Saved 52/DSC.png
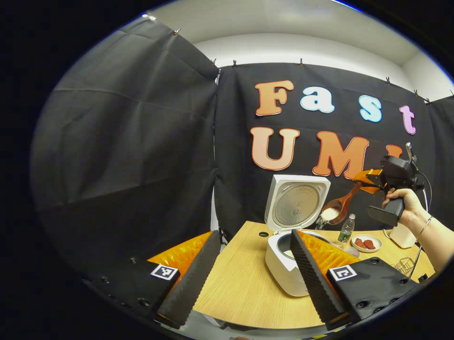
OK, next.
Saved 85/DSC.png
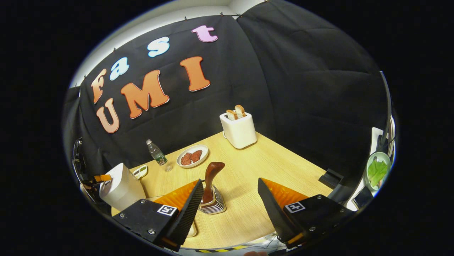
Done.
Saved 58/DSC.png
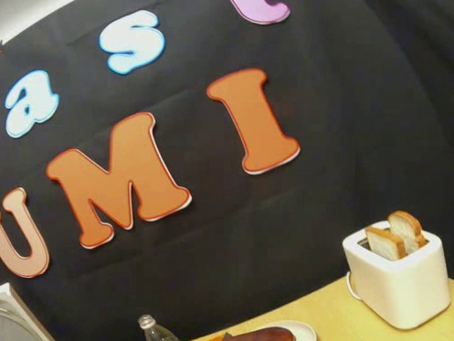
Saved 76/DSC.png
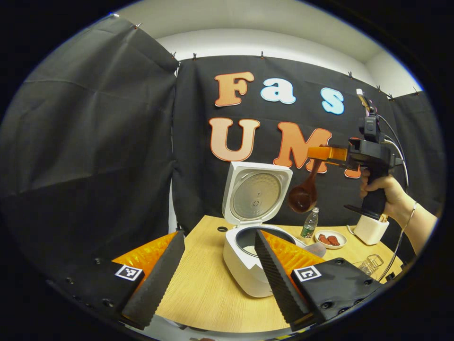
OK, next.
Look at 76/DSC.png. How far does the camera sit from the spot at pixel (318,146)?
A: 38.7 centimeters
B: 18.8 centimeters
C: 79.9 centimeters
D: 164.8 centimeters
C: 79.9 centimeters
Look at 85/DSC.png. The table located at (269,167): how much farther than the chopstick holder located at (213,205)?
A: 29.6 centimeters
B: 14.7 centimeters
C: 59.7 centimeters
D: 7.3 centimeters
B: 14.7 centimeters
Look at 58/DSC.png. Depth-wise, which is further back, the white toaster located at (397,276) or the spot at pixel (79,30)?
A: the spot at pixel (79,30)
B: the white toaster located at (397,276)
A: the spot at pixel (79,30)
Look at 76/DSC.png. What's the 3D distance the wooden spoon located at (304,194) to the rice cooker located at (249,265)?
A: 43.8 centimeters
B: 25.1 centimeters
B: 25.1 centimeters
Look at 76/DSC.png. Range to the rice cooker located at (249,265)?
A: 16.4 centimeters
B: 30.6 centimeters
B: 30.6 centimeters
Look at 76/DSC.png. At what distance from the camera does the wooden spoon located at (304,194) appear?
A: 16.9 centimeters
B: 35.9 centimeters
B: 35.9 centimeters
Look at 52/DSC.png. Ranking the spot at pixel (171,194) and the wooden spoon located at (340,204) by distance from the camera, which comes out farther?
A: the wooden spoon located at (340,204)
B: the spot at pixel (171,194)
B: the spot at pixel (171,194)
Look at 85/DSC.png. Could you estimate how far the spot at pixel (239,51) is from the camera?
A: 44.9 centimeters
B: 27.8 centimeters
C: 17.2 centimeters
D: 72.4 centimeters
D: 72.4 centimeters
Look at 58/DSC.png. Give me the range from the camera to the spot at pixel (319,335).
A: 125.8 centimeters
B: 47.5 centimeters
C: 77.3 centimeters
B: 47.5 centimeters
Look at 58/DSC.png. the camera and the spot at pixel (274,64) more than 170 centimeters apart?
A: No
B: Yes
A: No
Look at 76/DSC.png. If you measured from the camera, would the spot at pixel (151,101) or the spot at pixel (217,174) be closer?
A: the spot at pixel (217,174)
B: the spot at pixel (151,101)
B: the spot at pixel (151,101)
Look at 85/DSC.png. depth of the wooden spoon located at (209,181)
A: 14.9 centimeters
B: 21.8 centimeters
B: 21.8 centimeters
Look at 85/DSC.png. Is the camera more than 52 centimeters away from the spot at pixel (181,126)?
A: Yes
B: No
A: Yes
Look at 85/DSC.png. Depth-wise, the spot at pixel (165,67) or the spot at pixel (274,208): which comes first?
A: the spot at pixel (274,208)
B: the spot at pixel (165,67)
A: the spot at pixel (274,208)
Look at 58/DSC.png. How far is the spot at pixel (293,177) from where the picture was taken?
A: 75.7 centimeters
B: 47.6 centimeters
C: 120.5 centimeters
A: 75.7 centimeters
